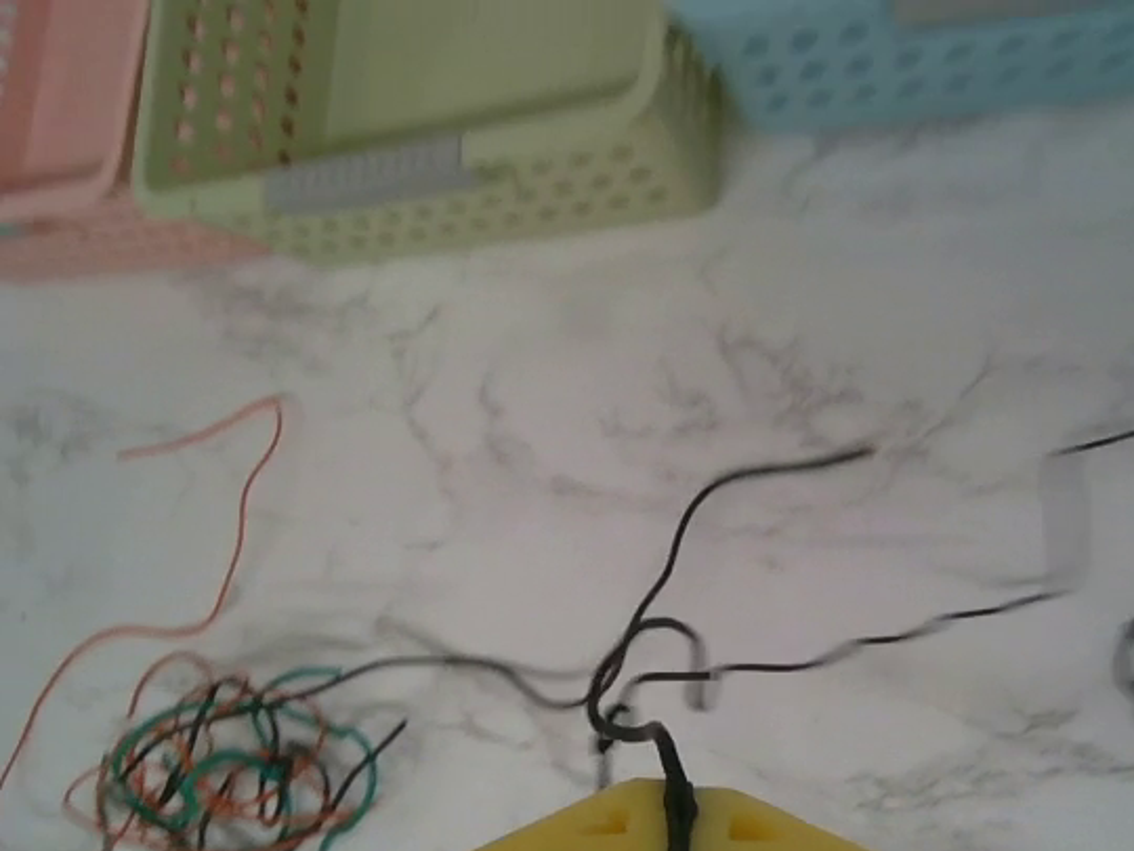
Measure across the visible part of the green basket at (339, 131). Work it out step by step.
Actual size ≈ 21.6 cm
Opposite edges: (139, 132), (721, 132)
Size in the image = 721 - 139 = 582 px
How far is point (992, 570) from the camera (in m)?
0.26
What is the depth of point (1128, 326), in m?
0.26
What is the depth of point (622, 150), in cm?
25.9
